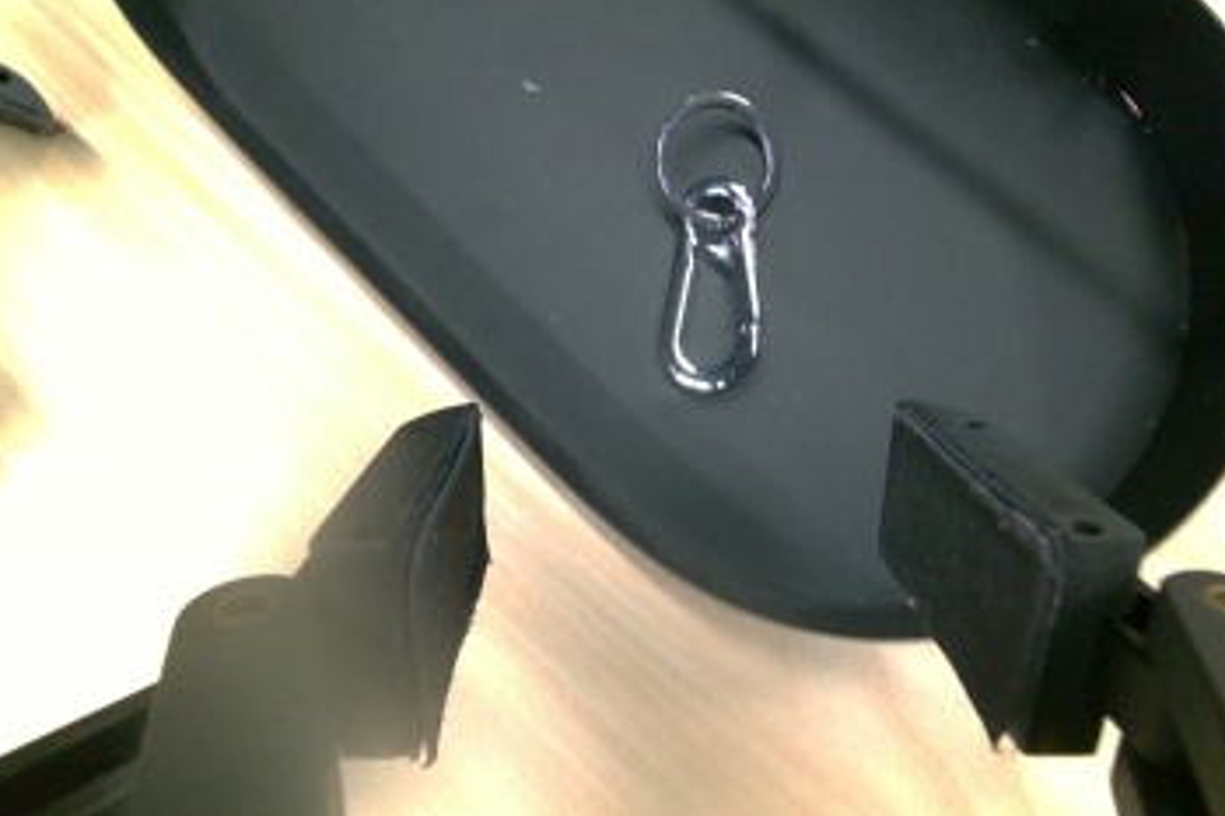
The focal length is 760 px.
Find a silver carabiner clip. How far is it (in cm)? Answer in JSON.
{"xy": [719, 211], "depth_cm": 18.2}
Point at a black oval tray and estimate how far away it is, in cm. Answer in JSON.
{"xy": [1030, 239], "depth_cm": 17.5}
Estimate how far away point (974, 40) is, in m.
0.179
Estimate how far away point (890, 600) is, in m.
0.172
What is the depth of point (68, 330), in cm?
19.5
